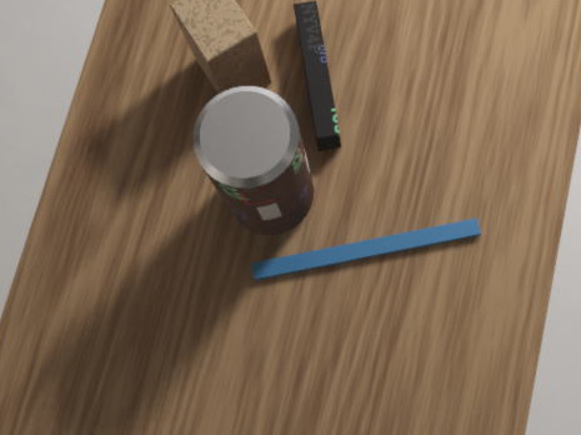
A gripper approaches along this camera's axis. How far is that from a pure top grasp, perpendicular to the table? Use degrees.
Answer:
13
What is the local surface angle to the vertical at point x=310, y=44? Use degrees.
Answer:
90
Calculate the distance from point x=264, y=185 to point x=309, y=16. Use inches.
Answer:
6.5
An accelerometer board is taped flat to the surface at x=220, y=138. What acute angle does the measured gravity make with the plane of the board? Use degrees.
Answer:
90
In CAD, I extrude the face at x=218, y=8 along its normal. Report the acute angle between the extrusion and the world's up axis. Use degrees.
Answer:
0
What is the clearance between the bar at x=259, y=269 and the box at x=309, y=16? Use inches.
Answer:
2.4
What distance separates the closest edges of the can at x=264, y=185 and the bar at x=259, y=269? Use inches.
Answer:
0.6
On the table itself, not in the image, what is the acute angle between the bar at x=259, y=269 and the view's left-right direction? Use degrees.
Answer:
10
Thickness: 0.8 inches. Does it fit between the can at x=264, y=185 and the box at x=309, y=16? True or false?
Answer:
False.
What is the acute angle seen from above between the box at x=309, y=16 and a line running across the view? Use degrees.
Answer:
81
